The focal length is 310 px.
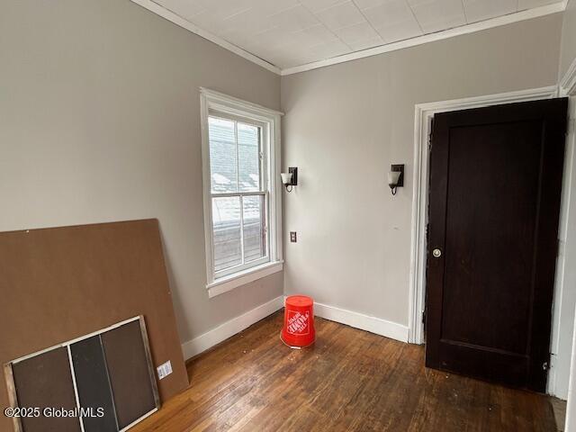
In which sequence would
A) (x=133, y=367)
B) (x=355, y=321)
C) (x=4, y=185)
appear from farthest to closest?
1. (x=355, y=321)
2. (x=133, y=367)
3. (x=4, y=185)

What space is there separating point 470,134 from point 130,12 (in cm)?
248

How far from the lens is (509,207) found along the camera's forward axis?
7.22 ft

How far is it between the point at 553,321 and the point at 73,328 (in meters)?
3.05

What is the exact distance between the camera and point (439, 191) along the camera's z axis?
2389 millimetres

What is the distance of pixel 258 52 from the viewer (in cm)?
293

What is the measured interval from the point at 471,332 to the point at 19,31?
340cm

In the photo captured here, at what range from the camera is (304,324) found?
281 cm

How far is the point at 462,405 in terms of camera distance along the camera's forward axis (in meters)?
2.08

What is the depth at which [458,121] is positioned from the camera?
2293mm

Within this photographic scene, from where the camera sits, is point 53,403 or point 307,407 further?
point 307,407

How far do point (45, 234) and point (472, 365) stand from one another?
9.82ft

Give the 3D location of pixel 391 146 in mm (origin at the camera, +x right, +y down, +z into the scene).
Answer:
(917, -621, 2797)

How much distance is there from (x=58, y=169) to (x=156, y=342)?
4.10 feet

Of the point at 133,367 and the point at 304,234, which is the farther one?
the point at 304,234

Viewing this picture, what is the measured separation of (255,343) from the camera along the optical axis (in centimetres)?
287

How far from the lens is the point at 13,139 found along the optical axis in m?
1.63

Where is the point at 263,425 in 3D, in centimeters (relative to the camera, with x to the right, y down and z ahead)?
(-15, 127, 191)

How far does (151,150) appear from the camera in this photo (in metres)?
2.24

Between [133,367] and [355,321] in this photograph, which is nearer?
[133,367]

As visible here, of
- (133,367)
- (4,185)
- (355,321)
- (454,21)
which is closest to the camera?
(4,185)

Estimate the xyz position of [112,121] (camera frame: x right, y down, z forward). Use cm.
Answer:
(-113, -60, 201)

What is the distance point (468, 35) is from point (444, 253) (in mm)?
1673
